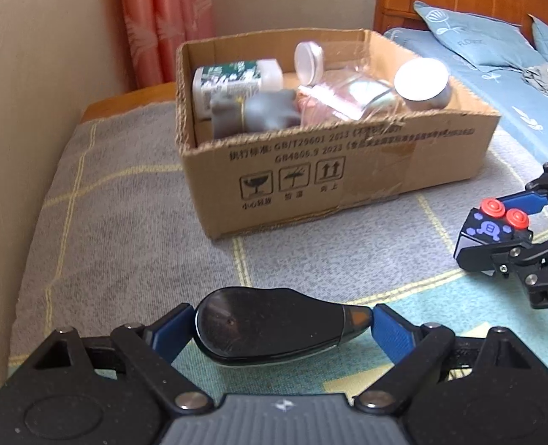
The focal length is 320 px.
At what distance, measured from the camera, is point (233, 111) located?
0.744 feet

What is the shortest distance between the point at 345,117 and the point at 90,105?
387 mm

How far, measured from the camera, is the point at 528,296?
115 millimetres

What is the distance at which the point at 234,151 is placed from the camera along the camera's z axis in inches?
6.50

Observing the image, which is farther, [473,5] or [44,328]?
[473,5]

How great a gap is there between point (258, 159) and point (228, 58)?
24.3 centimetres

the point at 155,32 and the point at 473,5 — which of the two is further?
the point at 473,5

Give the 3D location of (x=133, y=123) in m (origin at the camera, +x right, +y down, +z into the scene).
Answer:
(-0.161, -0.114, 0.322)

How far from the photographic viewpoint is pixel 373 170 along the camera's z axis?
0.683 feet

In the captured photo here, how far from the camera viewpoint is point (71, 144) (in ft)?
1.022

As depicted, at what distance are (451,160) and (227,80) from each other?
0.205 metres

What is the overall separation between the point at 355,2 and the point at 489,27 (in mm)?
619

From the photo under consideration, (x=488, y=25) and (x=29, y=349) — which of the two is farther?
(x=488, y=25)

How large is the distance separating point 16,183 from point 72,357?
0.250 m

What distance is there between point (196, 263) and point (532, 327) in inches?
9.70

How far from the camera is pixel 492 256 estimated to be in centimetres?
15.8

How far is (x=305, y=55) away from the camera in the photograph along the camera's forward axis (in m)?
0.322

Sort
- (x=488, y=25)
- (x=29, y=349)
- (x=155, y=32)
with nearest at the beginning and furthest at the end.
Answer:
(x=29, y=349), (x=155, y=32), (x=488, y=25)

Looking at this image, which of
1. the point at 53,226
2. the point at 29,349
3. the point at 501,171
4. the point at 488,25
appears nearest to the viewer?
the point at 29,349

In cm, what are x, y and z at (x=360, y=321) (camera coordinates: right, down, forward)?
(3.9, 4.5, 13.4)

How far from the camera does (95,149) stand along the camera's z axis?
294 mm

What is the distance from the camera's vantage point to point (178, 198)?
24.3 centimetres

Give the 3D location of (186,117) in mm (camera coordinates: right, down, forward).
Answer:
(-57, -69, 192)
